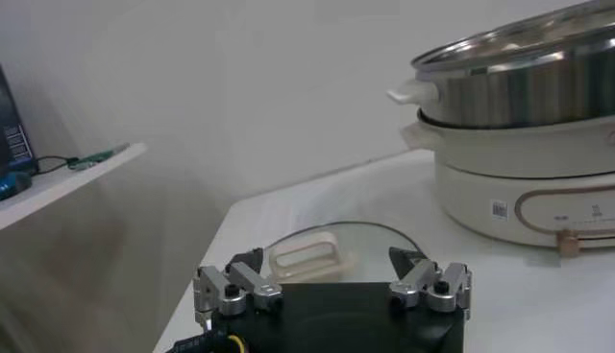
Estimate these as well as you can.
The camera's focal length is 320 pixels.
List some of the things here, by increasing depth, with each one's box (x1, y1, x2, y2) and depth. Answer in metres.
1. stainless steel steamer pot: [388, 1, 615, 129], 0.260 m
2. white electric cooker: [388, 1, 615, 256], 0.294 m
3. white shelf: [0, 143, 147, 229], 0.414 m

